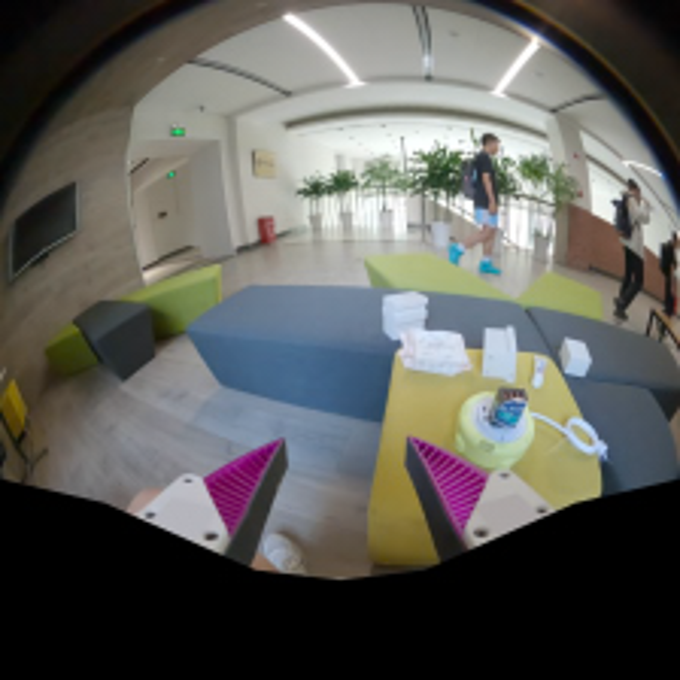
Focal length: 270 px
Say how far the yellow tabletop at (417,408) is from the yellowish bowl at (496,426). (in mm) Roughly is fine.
152

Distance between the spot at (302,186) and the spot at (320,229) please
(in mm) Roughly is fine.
1432

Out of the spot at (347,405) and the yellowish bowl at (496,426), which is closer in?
yellowish bowl at (496,426)

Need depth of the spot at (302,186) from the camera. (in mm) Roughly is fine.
5930

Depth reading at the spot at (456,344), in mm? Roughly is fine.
534

